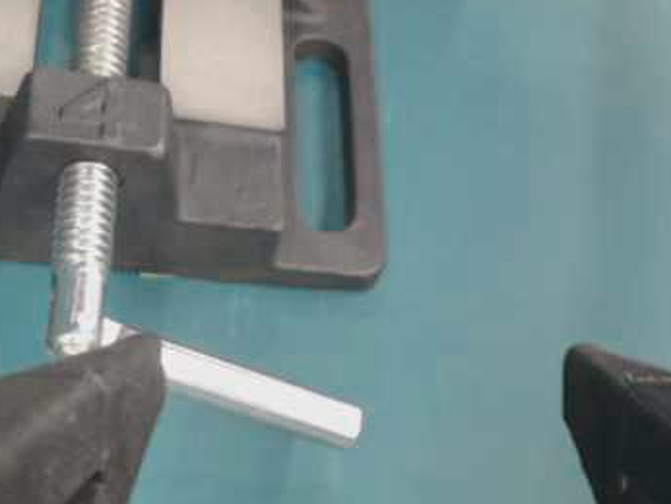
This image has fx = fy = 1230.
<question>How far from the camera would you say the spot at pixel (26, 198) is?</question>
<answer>Roughly 300 millimetres</answer>
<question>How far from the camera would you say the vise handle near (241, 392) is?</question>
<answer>Roughly 282 millimetres</answer>
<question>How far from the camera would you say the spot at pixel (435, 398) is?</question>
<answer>Roughly 333 millimetres</answer>
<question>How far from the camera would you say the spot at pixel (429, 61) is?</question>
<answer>Roughly 392 millimetres</answer>
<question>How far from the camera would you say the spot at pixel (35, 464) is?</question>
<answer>Roughly 118 millimetres</answer>
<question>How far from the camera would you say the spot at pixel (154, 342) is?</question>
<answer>Roughly 160 millimetres</answer>
